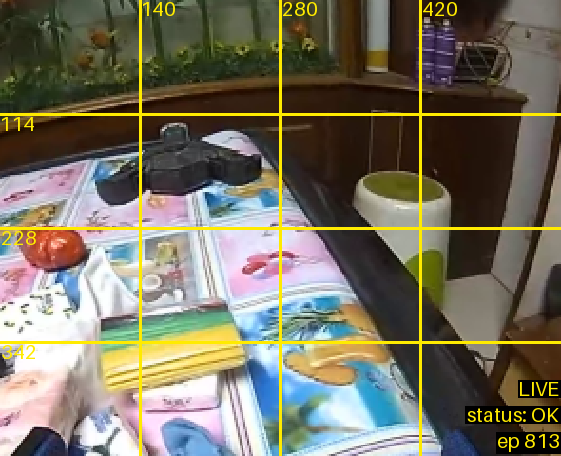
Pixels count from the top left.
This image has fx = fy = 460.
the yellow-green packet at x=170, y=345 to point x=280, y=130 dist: 1.21 m
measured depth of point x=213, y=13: 1.30 m
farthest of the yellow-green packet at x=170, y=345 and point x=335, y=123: point x=335, y=123
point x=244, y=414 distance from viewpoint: 0.24 m
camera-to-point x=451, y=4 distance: 1.34 m
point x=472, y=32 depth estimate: 1.40 m
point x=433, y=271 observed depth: 1.24 m
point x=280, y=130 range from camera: 1.40 m
